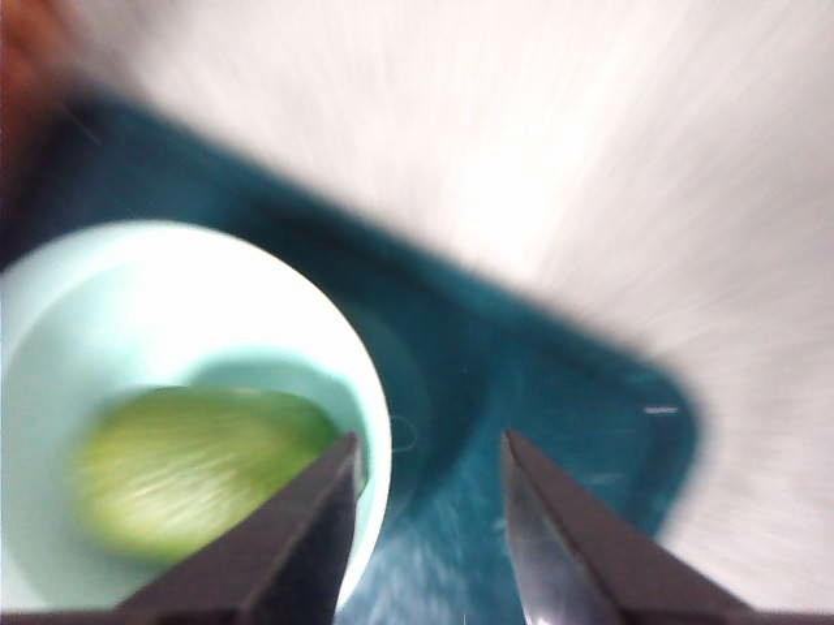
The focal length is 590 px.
[request] Tell me which way, left or right, the TCP should go for the green avocado located at x=183, y=469.
[reply] left
[request] How distant is the bowl located at x=78, y=326 from the gripper fingertips? (in cm) Leave out the unit.
[reply] 13.0
[request] So how far away from us is the green avocado located at x=183, y=469 in this picture? (in cm) Leave out the unit.
[reply] 16.1
